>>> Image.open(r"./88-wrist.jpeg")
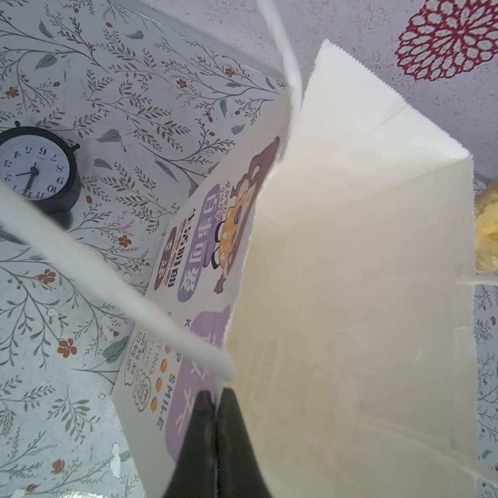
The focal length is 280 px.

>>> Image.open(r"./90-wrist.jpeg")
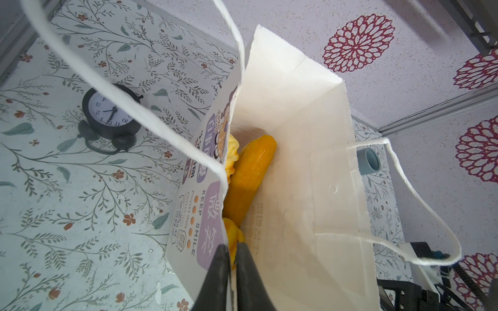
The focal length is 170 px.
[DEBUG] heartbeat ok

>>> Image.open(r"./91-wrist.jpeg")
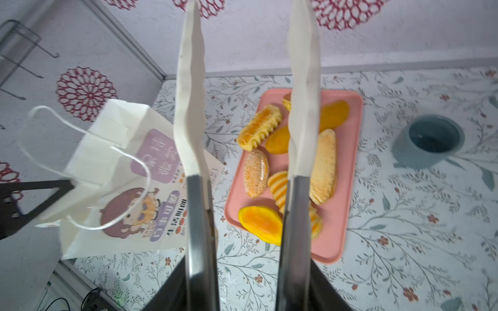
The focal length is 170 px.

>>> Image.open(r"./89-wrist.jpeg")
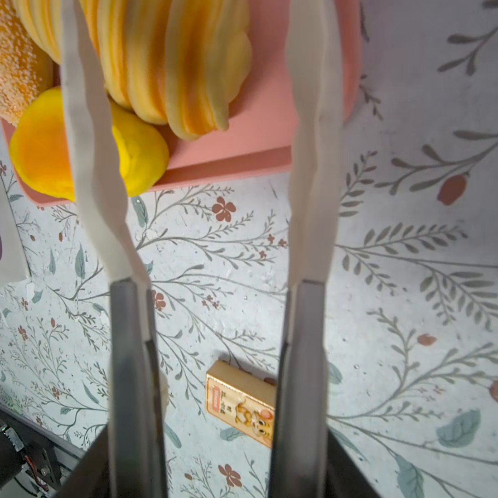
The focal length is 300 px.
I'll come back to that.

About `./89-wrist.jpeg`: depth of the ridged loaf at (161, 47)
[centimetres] 11.8 centimeters.
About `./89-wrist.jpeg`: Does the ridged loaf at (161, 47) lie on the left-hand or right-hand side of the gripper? Left.
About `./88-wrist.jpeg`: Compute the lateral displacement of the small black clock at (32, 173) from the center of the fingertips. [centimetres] 19.4 centimeters to the left.
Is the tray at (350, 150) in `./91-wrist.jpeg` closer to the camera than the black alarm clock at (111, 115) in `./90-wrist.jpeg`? No.
